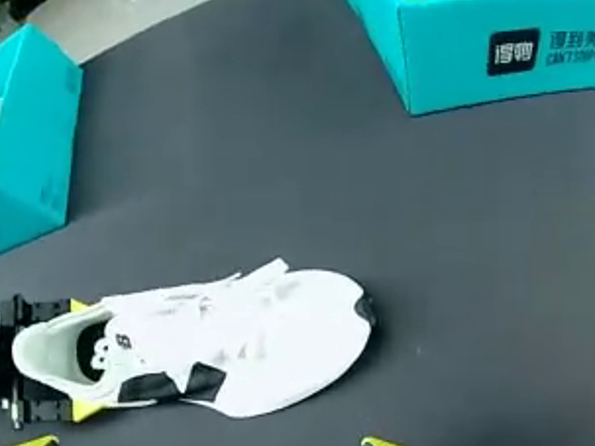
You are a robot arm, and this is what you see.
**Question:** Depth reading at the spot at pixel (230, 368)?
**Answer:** 28.0 centimetres.

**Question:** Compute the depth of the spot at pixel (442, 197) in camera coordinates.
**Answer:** 35.9 centimetres.

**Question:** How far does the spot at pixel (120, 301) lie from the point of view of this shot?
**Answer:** 29.3 centimetres.

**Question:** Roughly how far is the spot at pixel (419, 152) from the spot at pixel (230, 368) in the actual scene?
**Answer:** 26.0 centimetres.

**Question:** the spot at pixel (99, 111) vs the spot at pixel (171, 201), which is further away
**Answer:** The spot at pixel (99, 111).

